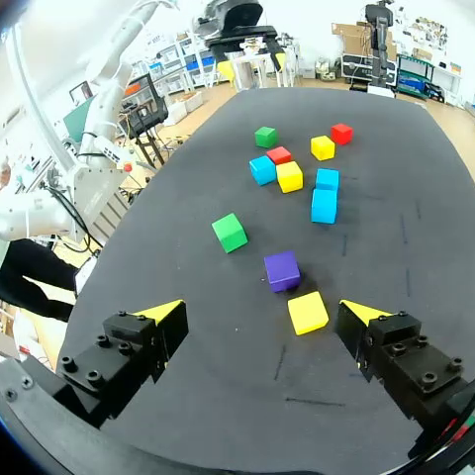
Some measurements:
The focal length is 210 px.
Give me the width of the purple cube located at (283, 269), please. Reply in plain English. 30 mm or so.
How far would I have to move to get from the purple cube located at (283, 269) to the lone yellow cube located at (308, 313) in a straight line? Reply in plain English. Just about 49 mm.
